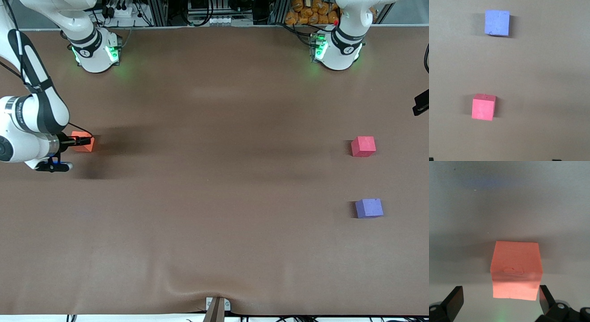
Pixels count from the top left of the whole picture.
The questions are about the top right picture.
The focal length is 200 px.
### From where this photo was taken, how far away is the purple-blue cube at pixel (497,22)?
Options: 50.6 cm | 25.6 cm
50.6 cm

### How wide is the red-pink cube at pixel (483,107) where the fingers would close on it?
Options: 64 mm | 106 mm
64 mm

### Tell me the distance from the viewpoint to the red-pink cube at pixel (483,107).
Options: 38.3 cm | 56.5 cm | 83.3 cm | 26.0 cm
56.5 cm

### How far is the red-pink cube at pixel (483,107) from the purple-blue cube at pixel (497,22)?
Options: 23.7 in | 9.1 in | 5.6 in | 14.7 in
9.1 in

